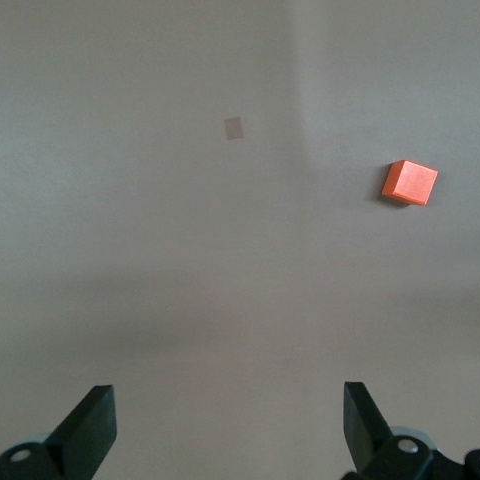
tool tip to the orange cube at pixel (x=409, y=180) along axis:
36.5 centimeters.
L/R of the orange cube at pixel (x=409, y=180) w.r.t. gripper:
Right.
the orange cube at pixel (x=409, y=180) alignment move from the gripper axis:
Right by 21.5 centimeters, up by 11.6 centimeters.
